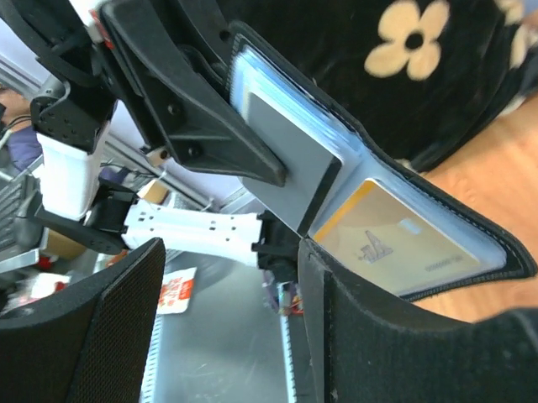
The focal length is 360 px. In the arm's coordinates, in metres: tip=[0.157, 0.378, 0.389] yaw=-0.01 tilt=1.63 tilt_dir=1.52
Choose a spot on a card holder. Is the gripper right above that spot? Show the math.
Card holder: pixel (520, 266)
Going straight down, the gripper lands: below the picture
Offset right in the picture ~ 0.087 m
Offset up in the picture ~ -0.018 m (measured in the arm's xy plane; from this camera angle, the point appears above the landing spot)
Picture right, in the arm's axes = (cos(yaw), sin(yaw)) = (cos(-0.01), sin(-0.01)) = (1.000, -0.010)
Picture up, in the arm's axes = (-sin(yaw), cos(yaw)) = (0.010, 1.000)
Move = offset right * picture right + offset up * picture up = 0.087 * (1.000, -0.010) + (-0.018) * (0.010, 1.000) = (0.087, -0.019) m
Target = tip + move = (0.157, 0.378) + (0.087, -0.019) = (0.244, 0.359) m
Length of the move = sqrt(0.087**2 + (-0.019)**2) = 0.089 m
Lined up (within 0.02 m)? 0.089 >= 0.02, so no
